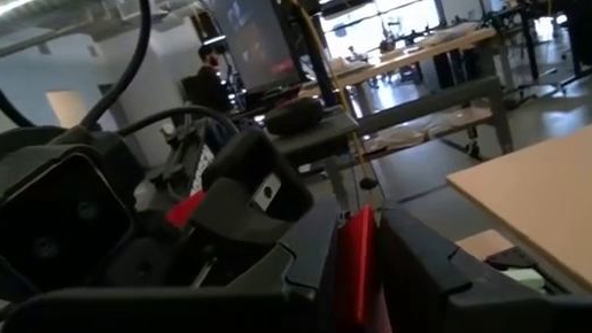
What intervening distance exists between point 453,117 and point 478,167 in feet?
5.163

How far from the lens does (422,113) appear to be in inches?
94.78

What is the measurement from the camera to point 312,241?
0.077 metres

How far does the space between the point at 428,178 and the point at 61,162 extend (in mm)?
2952

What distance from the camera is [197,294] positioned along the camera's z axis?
0.037 metres

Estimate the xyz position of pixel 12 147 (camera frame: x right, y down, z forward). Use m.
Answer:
(-0.146, -0.010, 0.199)

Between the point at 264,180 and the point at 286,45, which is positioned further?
the point at 286,45

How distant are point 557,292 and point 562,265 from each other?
0.097 meters

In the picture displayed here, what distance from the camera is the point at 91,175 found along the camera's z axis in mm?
159

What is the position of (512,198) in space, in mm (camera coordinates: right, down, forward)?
(522, 77, 856)

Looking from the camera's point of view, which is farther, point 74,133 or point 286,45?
point 286,45

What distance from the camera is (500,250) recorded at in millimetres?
670

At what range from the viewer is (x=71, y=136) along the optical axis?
6.83 inches

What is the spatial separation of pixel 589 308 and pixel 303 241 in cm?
5.1

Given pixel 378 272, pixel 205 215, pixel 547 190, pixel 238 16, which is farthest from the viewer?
pixel 238 16

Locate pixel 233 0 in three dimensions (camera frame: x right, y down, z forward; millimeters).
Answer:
(-183, -489, 1083)

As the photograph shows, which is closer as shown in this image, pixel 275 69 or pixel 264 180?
pixel 264 180

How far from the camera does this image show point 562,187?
81.3cm

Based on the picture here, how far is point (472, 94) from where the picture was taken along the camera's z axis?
2.336m

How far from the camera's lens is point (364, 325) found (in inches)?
3.28

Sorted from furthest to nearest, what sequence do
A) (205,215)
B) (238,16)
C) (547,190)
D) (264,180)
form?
(238,16) → (547,190) → (264,180) → (205,215)

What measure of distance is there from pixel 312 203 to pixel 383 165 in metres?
3.404

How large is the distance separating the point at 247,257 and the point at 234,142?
0.222 feet
